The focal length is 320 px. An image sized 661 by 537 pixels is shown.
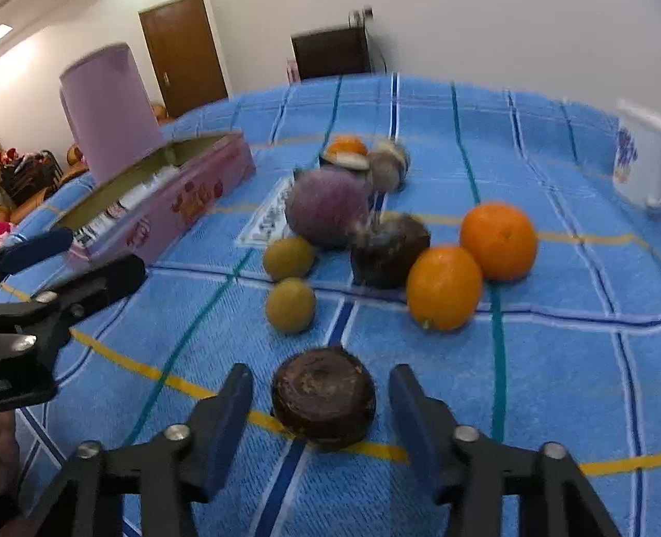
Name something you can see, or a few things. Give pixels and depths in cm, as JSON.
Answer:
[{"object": "large purple fruit", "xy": [328, 207], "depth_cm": 17.3}, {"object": "dark brown round fruit", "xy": [323, 398], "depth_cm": 10.2}]

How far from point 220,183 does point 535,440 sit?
0.994 ft

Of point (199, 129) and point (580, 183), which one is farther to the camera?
point (199, 129)

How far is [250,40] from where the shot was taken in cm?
261.5

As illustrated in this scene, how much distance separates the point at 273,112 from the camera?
0.408 meters

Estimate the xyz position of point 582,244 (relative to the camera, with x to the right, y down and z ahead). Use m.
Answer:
(0.177, -0.020, 0.171)

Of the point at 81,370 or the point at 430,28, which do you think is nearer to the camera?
the point at 81,370

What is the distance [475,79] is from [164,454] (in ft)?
5.191

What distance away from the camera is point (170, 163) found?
371mm

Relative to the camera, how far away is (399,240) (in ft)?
0.473

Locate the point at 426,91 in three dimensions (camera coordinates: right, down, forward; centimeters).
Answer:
(12.5, -23.0, 35.1)

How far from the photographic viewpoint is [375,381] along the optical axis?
0.127 metres

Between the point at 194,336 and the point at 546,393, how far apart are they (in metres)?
0.177

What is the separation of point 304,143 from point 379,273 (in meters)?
0.266

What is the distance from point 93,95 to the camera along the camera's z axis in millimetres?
302

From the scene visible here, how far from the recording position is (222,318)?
167 millimetres

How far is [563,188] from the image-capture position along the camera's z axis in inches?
9.12
